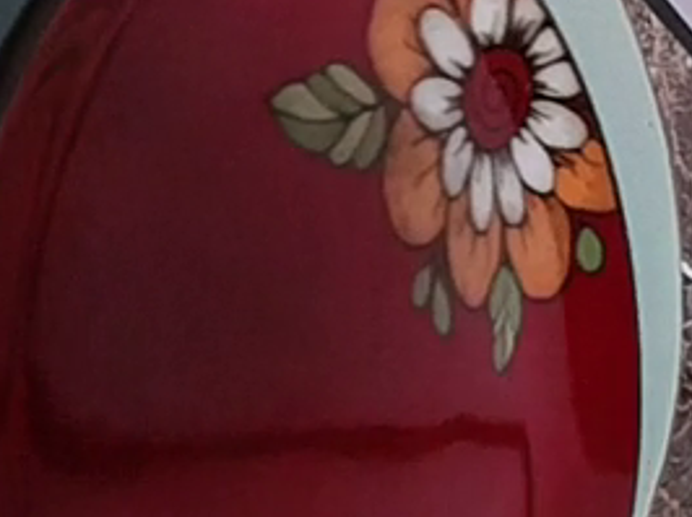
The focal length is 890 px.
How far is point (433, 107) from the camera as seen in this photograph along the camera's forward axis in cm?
14.6

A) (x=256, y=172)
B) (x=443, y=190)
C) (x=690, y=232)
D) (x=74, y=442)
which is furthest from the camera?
(x=690, y=232)

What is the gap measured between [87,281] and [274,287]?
0.097 ft

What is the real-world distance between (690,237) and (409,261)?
23.1cm

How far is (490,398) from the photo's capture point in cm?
15.1

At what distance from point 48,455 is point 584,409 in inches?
4.48

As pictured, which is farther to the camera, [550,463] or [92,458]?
[550,463]

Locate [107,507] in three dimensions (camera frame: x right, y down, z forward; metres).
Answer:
(-0.026, 0.027, 0.093)

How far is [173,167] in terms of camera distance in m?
0.11

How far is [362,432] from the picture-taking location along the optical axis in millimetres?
127

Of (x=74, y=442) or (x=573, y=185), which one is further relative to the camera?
(x=573, y=185)

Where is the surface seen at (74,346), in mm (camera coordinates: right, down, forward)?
(-30, 10, 94)

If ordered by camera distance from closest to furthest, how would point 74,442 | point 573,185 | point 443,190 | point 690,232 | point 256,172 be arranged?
point 74,442 → point 256,172 → point 443,190 → point 573,185 → point 690,232

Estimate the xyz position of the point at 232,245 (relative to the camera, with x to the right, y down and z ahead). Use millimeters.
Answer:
(-14, -2, 114)

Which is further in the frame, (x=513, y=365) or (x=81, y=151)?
(x=513, y=365)

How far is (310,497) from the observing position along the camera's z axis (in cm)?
11.8

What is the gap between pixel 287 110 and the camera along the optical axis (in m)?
0.12

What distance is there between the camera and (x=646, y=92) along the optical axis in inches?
7.56

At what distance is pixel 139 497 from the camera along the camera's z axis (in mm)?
97

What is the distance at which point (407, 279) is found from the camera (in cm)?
13.9

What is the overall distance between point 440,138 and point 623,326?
6.2cm

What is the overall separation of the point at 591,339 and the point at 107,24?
117 millimetres

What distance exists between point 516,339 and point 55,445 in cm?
9.3
